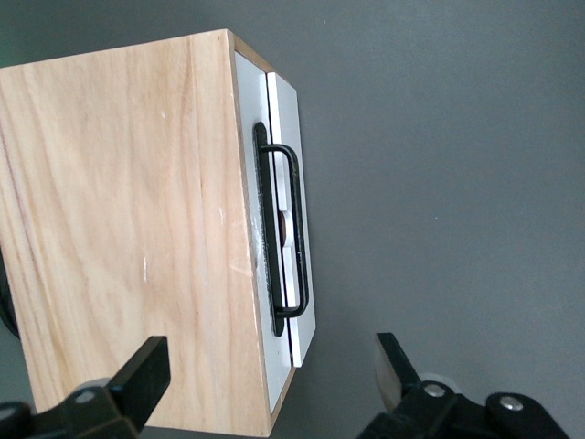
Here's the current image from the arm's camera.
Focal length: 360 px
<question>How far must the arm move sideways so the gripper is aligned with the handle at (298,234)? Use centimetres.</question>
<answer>Maybe 1.3 centimetres to the right.</answer>
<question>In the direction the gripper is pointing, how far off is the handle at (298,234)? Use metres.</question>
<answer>Around 0.186 metres to go.</answer>
